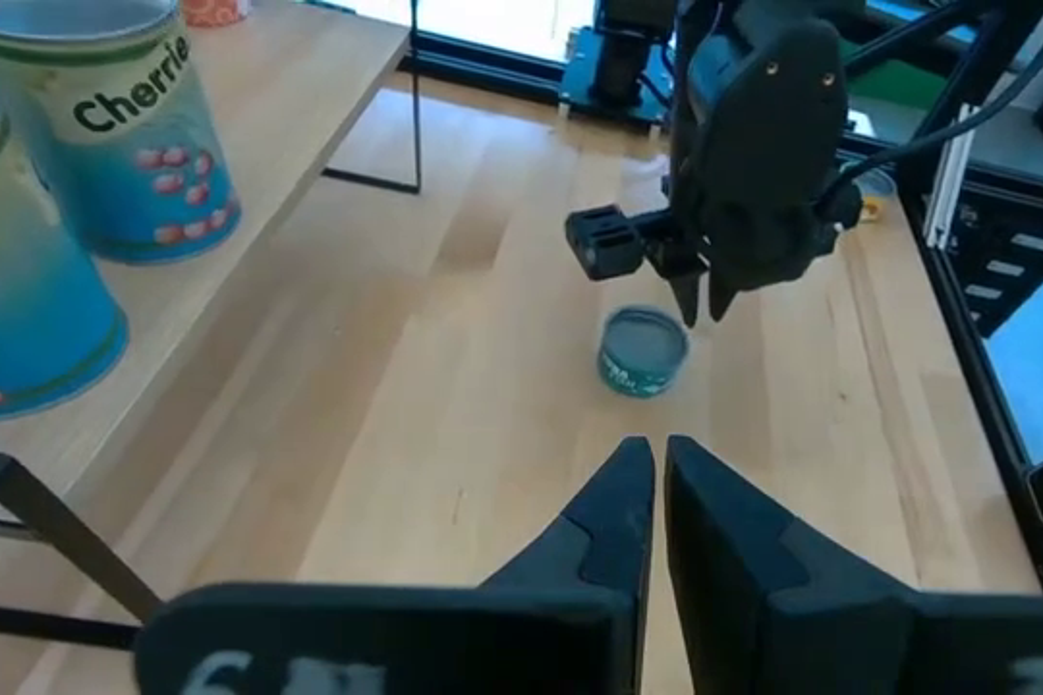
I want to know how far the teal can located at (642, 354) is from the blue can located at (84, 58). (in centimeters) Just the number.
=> 34.1
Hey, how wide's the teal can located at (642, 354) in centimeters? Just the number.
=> 6.3
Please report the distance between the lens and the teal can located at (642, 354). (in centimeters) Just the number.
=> 46.0
